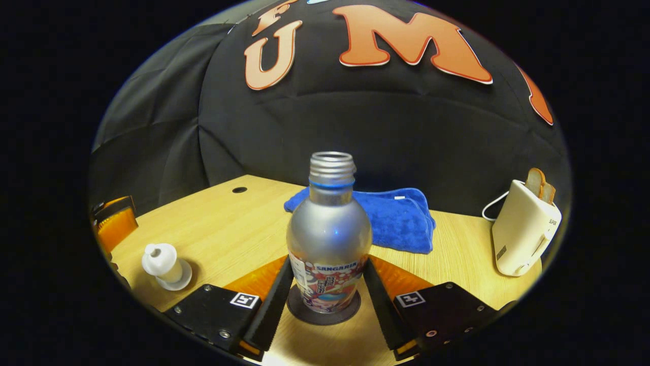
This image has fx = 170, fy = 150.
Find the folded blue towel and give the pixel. (400, 219)
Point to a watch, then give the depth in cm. There isn't a watch in this view.
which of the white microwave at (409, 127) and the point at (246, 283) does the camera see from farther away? I don't see any white microwave in this image.
